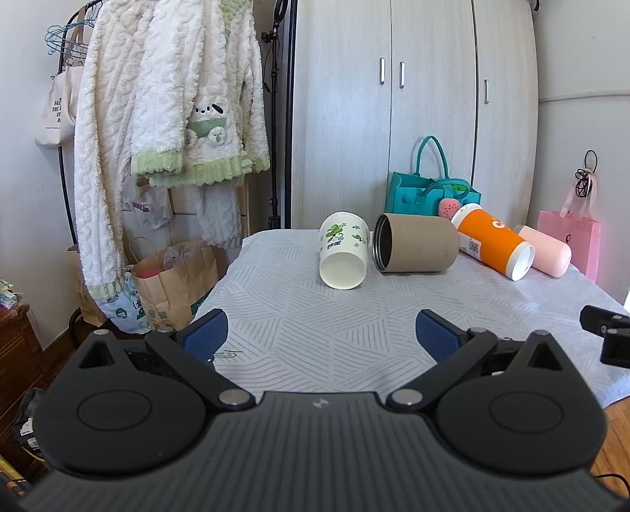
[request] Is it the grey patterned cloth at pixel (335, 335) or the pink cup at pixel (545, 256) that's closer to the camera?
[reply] The grey patterned cloth is the nearer one.
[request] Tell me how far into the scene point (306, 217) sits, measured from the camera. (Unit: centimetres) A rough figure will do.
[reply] 104cm, roughly.
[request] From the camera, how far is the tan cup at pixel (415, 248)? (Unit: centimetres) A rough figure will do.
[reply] Around 35cm.
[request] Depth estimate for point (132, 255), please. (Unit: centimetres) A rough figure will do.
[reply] I'd say 120cm.
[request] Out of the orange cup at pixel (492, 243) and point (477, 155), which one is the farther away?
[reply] I'd go with point (477, 155).
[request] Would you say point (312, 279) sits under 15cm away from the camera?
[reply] no
